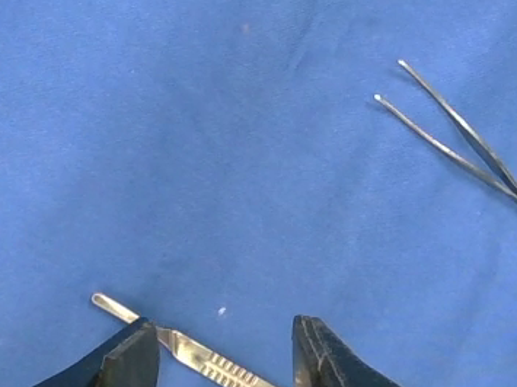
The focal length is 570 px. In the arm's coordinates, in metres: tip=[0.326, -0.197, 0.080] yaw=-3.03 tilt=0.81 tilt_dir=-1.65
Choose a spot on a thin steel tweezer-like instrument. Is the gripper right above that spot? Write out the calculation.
Thin steel tweezer-like instrument: pixel (481, 146)
Going straight down, the gripper lands at: (200, 299)
Gap right in the image ~ 0.107 m
Gap up in the image ~ 0.055 m
Image right, in the arm's axes = (cos(yaw), sin(yaw)) = (cos(-3.03), sin(-3.03)) = (-0.994, -0.111)
Image up, in the arm's axes = (-sin(yaw), cos(yaw)) = (0.111, -0.994)
Move = gap right * image right + gap up * image up = 0.107 * (-0.994, -0.111) + 0.055 * (0.111, -0.994) = (-0.100, -0.067) m
New position = tip + move = (0.326, -0.197) + (-0.100, -0.067) = (0.226, -0.264) m
Distance to move = sqrt((-0.100)**2 + (-0.067)**2) = 0.120 m
Lined up (within 0.02 m)? 0.120 >= 0.02, so no
